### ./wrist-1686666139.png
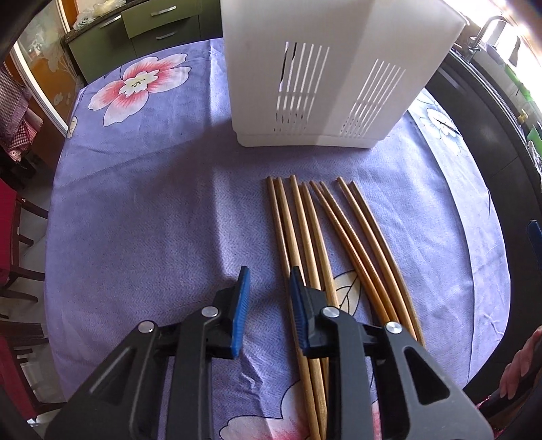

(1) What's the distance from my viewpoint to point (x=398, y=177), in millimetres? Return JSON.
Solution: {"value_mm": 166}
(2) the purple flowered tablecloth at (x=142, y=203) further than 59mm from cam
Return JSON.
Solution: {"value": true}
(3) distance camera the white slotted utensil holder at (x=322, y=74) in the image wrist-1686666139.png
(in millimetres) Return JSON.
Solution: {"value_mm": 95}
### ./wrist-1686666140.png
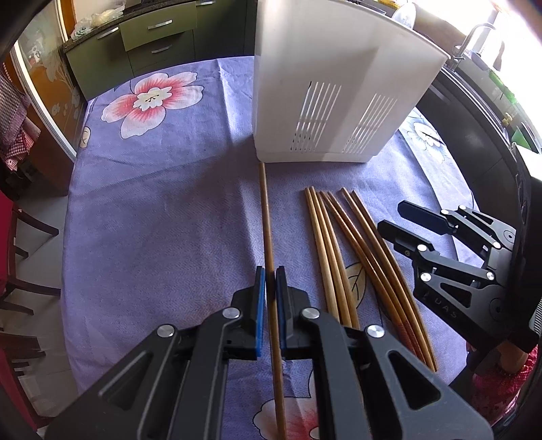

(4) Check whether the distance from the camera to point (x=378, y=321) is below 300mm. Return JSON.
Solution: {"value": true}
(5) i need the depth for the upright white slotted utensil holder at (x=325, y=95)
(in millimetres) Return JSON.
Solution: {"value_mm": 121}
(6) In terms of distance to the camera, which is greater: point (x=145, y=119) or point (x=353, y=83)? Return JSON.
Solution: {"value": "point (x=145, y=119)"}
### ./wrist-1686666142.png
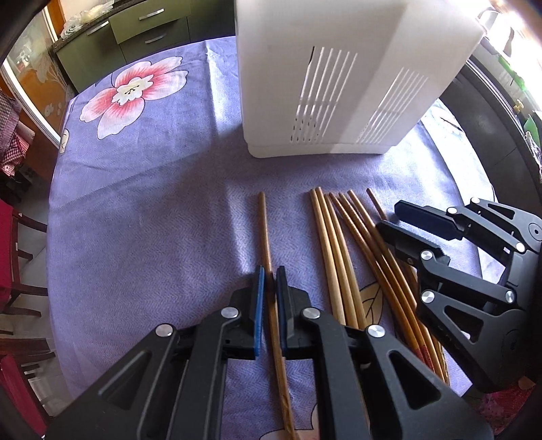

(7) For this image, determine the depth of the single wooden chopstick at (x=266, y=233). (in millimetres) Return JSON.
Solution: {"value_mm": 135}
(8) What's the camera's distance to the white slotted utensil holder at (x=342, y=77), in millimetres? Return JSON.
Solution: {"value_mm": 82}
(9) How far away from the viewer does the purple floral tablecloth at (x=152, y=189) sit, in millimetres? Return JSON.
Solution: {"value_mm": 142}
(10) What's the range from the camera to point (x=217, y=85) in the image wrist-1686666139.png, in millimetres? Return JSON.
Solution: {"value_mm": 189}
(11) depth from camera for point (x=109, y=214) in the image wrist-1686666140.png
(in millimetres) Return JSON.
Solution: {"value_mm": 159}
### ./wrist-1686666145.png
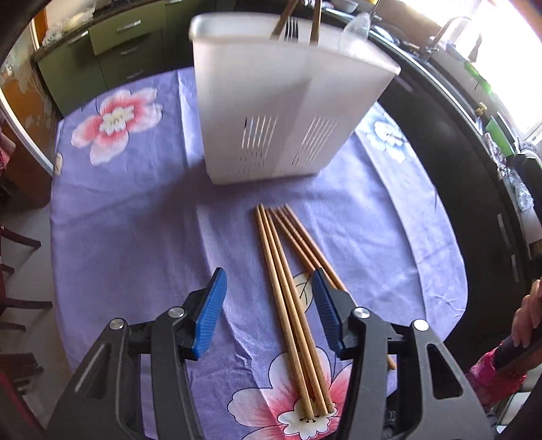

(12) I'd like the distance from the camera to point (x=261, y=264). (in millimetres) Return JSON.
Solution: {"value_mm": 190}
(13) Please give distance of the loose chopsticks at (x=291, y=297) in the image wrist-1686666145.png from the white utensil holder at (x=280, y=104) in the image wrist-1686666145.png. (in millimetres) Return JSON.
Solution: {"value_mm": 158}
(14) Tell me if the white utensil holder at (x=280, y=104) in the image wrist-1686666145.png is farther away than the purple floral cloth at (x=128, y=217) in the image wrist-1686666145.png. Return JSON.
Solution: {"value": false}
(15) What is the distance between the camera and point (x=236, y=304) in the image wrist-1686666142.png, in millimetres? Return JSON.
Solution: {"value_mm": 88}
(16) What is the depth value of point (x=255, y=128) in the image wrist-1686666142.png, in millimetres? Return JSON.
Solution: {"value_mm": 120}
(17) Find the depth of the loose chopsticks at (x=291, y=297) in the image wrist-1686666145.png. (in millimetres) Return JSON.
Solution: {"value_mm": 181}
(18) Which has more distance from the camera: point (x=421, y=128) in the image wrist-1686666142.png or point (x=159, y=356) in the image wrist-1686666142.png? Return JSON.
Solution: {"value": "point (x=421, y=128) in the image wrist-1686666142.png"}
